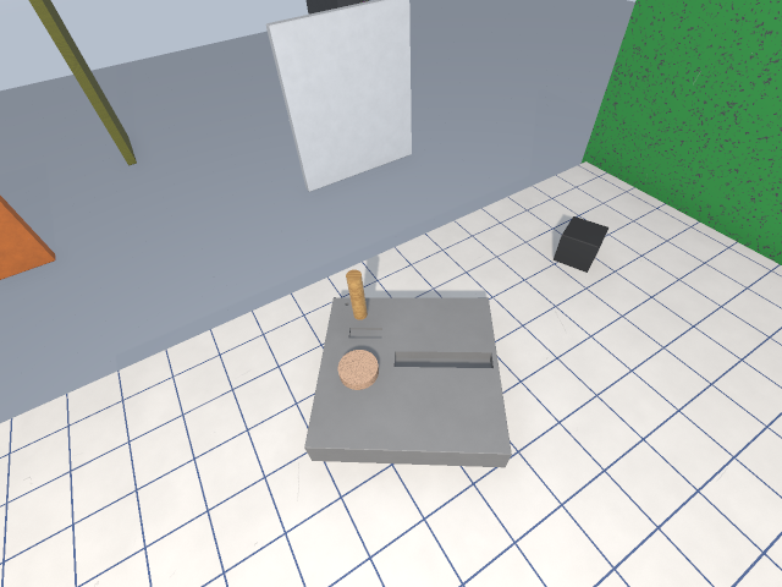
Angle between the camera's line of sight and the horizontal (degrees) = 48
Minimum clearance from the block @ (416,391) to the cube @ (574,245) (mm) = 143
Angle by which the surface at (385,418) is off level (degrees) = 0
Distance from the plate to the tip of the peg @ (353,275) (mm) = 65
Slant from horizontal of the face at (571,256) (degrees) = 90
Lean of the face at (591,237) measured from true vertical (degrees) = 88
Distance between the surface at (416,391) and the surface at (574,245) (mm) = 294
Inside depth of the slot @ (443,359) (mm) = 13
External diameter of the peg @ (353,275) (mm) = 16
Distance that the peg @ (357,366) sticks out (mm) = 11
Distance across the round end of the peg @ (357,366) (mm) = 41
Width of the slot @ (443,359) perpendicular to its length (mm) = 19
